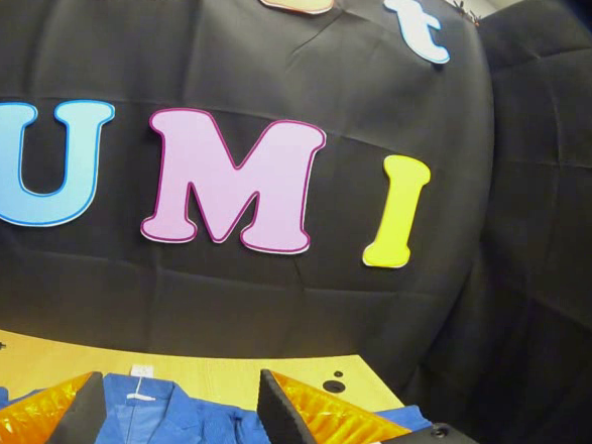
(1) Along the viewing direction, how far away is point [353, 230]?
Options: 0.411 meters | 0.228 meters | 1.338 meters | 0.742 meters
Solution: 0.742 meters
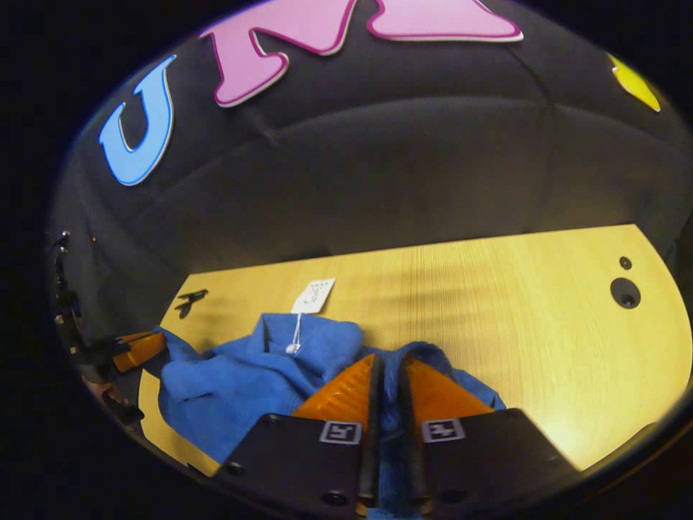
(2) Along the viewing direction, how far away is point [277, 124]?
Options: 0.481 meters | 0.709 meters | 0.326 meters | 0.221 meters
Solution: 0.221 meters
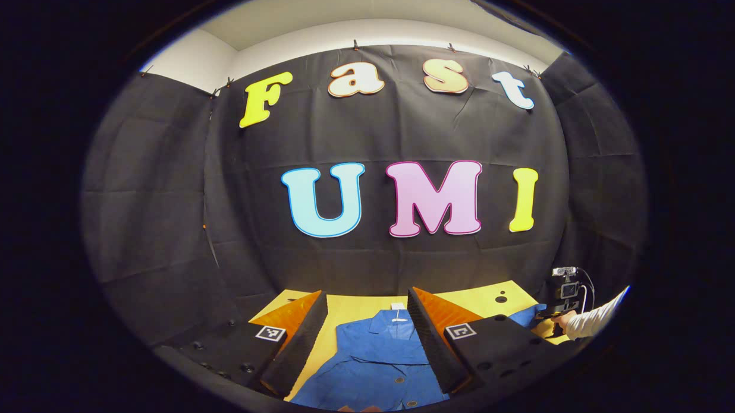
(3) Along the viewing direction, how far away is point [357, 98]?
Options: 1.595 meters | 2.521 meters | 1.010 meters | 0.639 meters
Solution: 0.639 meters
